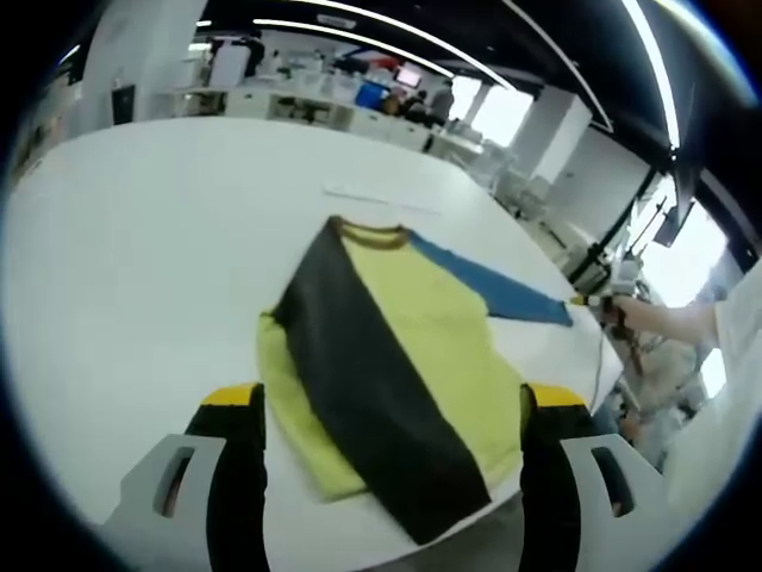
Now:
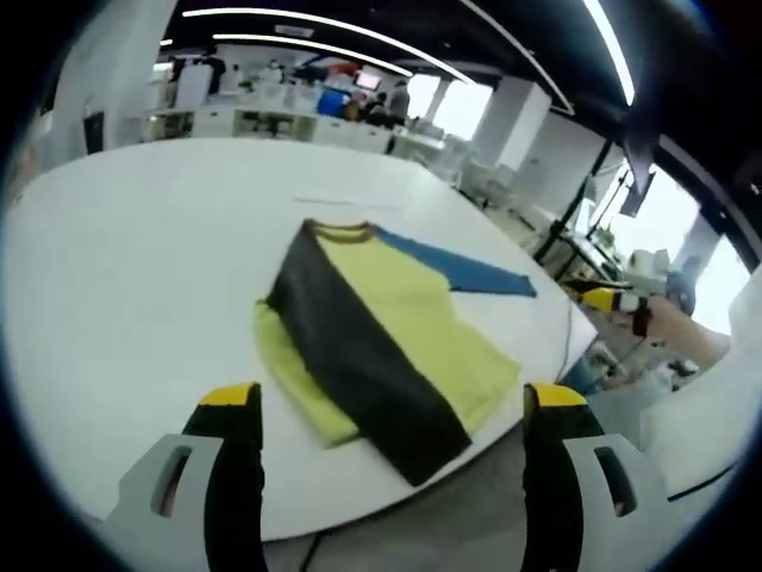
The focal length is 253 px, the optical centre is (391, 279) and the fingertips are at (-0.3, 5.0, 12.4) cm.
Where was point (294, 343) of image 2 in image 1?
[299, 373]
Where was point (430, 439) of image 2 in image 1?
[445, 489]
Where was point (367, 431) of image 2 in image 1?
[373, 485]
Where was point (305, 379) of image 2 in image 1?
[307, 419]
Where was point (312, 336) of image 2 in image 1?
[321, 362]
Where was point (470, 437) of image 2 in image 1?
[489, 494]
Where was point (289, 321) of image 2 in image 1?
[296, 342]
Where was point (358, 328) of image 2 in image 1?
[377, 353]
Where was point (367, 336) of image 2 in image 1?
[386, 364]
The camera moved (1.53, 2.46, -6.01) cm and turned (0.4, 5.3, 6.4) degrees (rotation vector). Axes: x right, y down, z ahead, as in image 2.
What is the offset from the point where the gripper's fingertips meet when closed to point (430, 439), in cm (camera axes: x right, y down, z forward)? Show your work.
Same point in image 1: (445, 489)
Lens distortion: too large to triangulate
Estimated depth ≈ 22.2 cm
Right of the camera ≈ 4.0 cm
Down from the camera ≈ 16.6 cm
Offset = (right, down, depth) − fingertips = (4.0, 16.6, 22.2) − (-0.3, 5.0, 12.4) = (4.3, 11.6, 9.8) cm
Between the fingers? no
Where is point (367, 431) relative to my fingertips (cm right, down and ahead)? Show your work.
Same point in image 1: (373, 485)
Lens distortion: too large to triangulate
Estimated depth ≈ 21.2 cm
Right of the camera ≈ -2.4 cm
Down from the camera ≈ 14.8 cm
Offset = (right, down, depth) − fingertips = (-2.4, 14.8, 21.2) − (-0.3, 5.0, 12.4) = (-2.1, 9.8, 8.8) cm
Between the fingers? no
